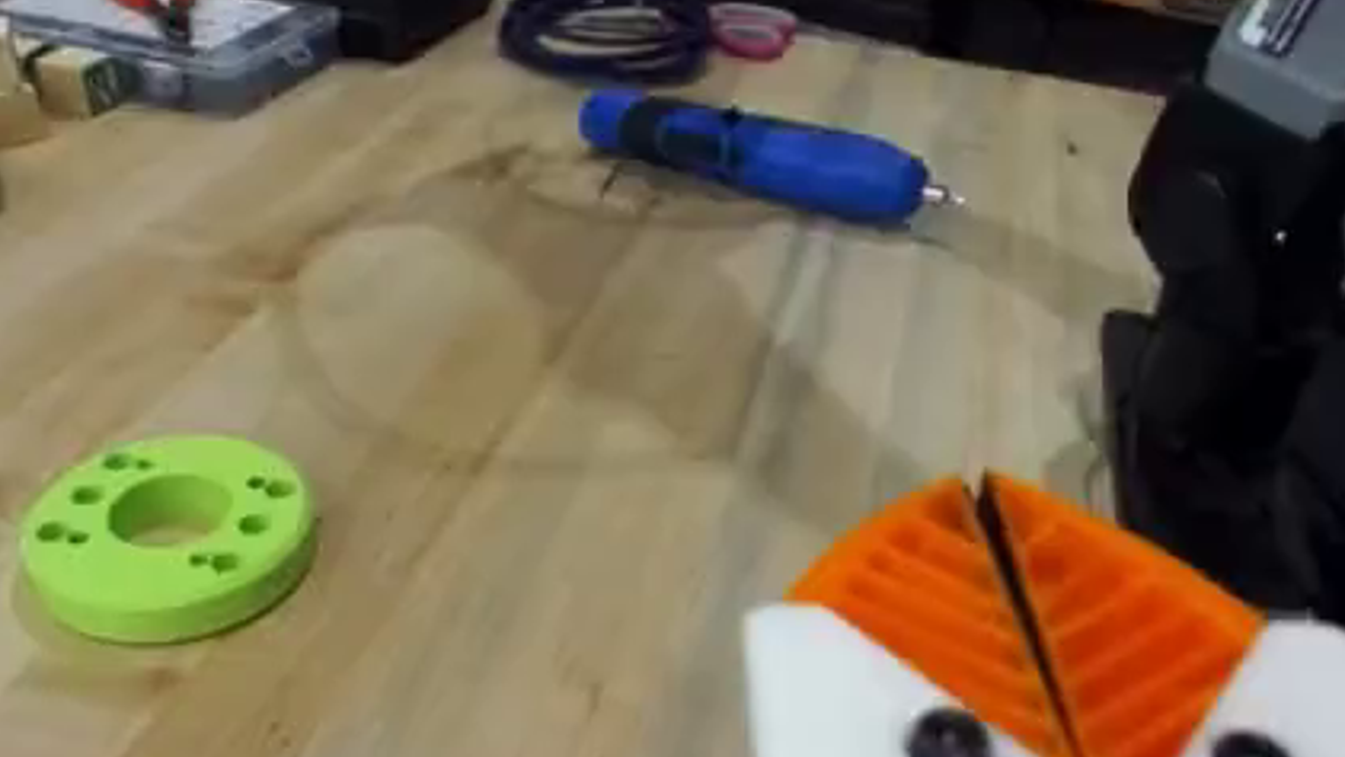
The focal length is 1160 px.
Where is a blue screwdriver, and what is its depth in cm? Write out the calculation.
Location: (755, 158)
Edges: (579, 123), (958, 198)
Size in the image = √((958 - 579)² + (198 - 123)²) = 386 px
True size ≈ 22.8 cm
Distance = focal length × true size / size in the image = 1160 × 22.8 / 386 = 68.5 cm
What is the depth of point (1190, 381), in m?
0.46
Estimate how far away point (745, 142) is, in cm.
64.5
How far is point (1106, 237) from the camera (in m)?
0.67
